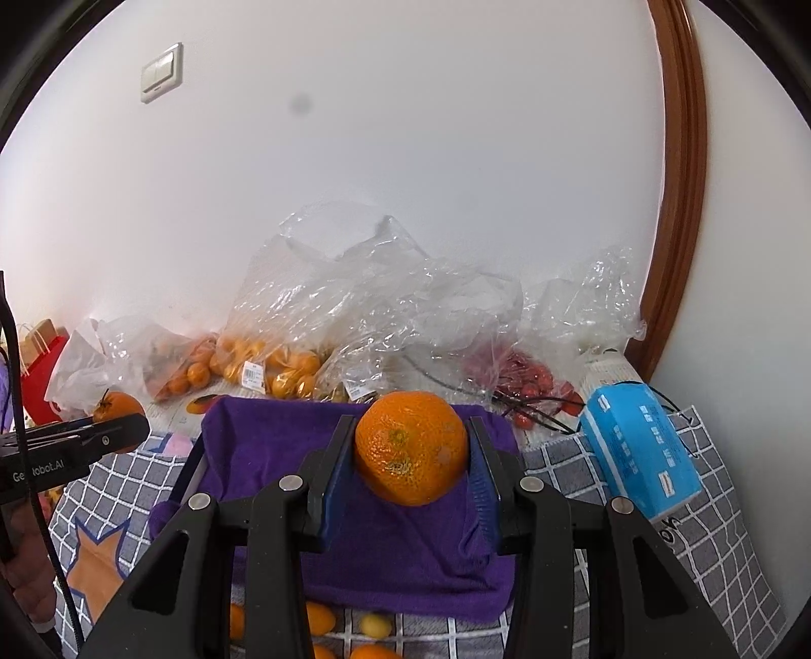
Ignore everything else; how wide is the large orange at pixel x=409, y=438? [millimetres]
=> 38 millimetres
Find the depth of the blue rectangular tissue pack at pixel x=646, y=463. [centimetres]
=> 21.2 centimetres
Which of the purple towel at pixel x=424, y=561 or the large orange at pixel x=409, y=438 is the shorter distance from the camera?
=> the large orange
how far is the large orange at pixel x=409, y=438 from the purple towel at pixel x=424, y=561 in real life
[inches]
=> 7.8 inches
